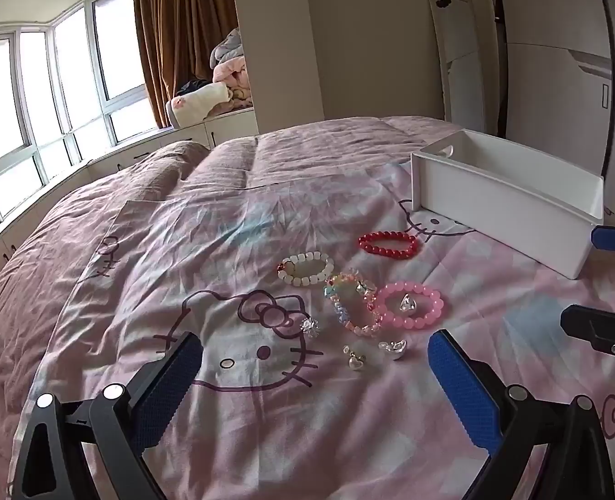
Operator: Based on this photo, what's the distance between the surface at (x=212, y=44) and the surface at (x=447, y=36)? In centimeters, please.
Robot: 176.3
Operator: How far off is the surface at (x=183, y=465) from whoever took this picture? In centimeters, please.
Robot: 15.6
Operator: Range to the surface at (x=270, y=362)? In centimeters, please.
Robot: 24.1
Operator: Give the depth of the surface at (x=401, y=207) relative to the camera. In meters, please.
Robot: 0.435
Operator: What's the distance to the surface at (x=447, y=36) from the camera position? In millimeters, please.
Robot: 1299
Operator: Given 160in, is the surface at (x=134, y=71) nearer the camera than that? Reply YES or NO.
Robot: YES
